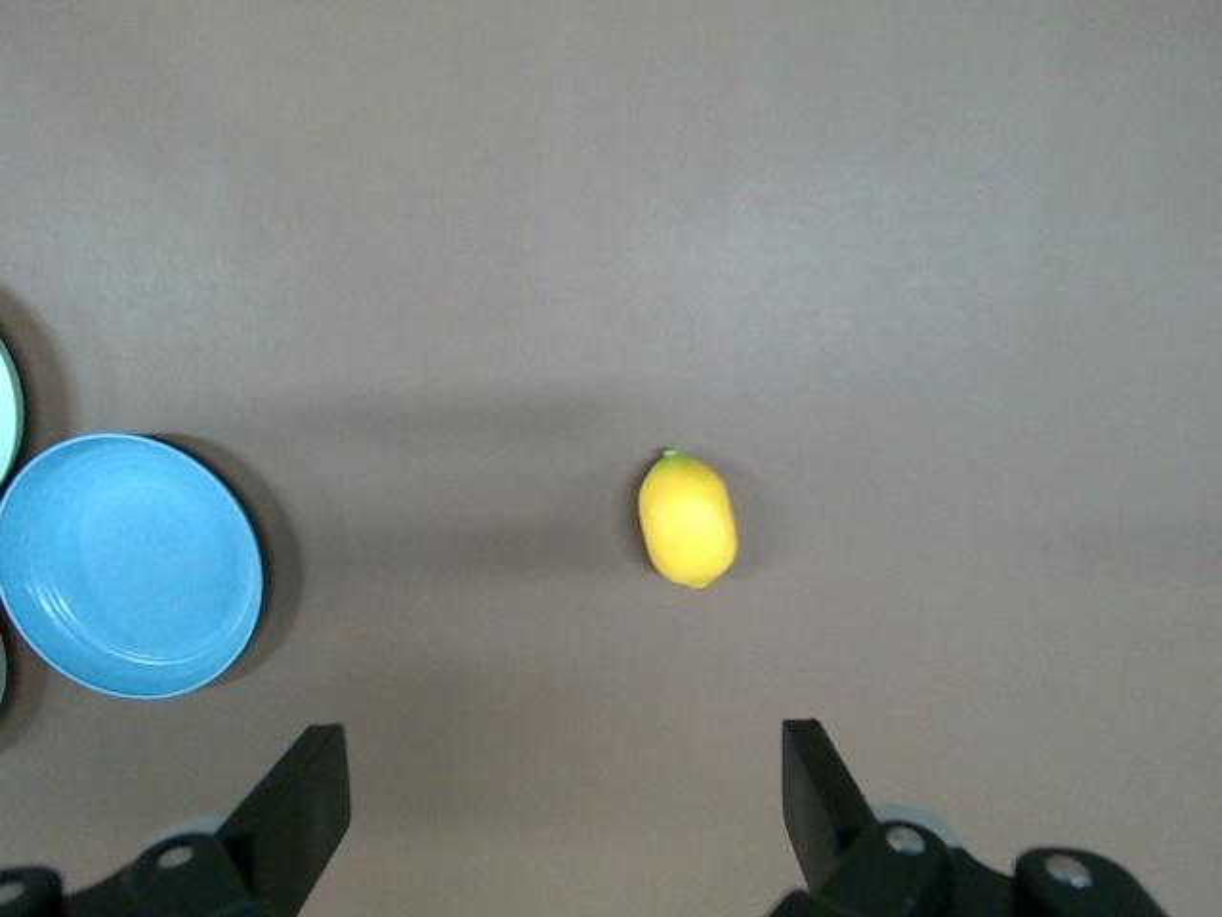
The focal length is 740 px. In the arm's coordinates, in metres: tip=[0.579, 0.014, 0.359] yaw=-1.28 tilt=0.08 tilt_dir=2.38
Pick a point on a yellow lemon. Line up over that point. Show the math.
Yellow lemon: pixel (688, 520)
Spot straight below the gripper: (632, 467)
Error right in the picture ≈ 0.037 m
Error up in the picture ≈ -0.024 m
Picture right, in the arm's axes = (cos(yaw), sin(yaw)) = (cos(-1.28), sin(-1.28)) = (0.287, -0.958)
Picture up, in the arm's axes = (-sin(yaw), cos(yaw)) = (0.958, 0.287)
Move = error right × picture right + error up × picture up = 0.037 × (0.287, -0.958) + (-0.024) × (0.958, 0.287) = (-0.012, -0.042) m
Goal = tip + move = (0.579, 0.014) + (-0.012, -0.042) = (0.567, -0.028) m
Distance to move = √((-0.012)² + (-0.042)²) = 0.044 m
Lined up before the move (within 0.02 m)? 0.044 ≥ 0.02, so no
